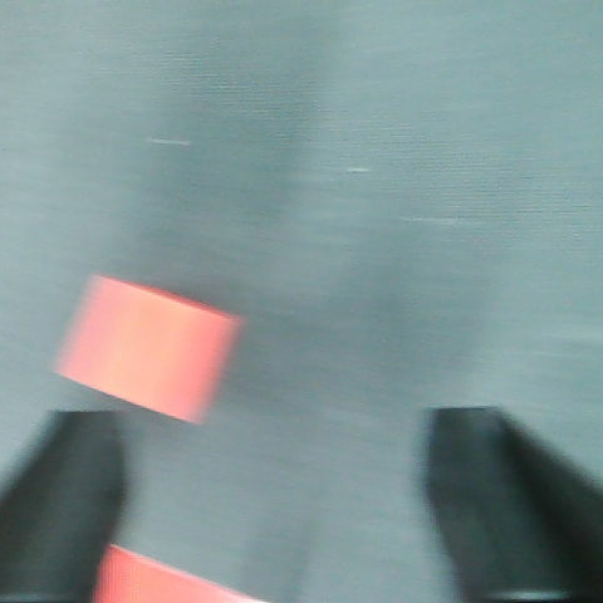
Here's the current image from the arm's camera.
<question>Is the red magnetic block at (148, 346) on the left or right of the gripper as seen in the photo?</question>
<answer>left</answer>
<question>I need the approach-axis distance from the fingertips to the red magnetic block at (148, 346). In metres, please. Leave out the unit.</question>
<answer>0.072</answer>
